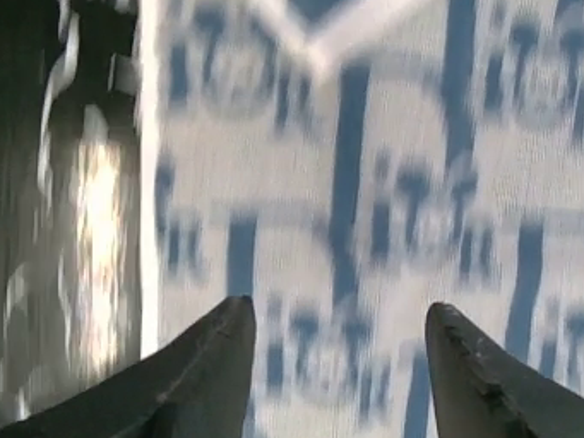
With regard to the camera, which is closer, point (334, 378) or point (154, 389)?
point (154, 389)

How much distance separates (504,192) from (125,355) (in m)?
0.157

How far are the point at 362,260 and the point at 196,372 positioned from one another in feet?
0.523

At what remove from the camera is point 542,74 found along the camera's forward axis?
0.241 m

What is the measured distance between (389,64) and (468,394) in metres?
0.163

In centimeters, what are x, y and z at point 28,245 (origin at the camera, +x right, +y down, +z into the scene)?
(-9.6, 1.0, 25.1)

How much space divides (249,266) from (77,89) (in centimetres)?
8.7

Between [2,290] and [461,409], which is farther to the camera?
[2,290]

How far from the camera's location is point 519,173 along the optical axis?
0.248m

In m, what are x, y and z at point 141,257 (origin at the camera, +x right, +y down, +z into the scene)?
(-0.055, 0.014, 0.252)

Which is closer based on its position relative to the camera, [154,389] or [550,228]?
[154,389]

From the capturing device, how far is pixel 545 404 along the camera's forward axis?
0.278 ft

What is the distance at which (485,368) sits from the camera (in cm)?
10.0

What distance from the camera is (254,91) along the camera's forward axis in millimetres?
242

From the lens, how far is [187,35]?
238 mm

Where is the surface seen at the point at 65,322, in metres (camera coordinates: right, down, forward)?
(-0.084, 0.039, 0.257)

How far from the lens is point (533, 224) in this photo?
25.1cm

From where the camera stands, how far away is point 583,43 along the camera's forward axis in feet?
0.784

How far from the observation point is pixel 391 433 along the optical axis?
0.865 feet
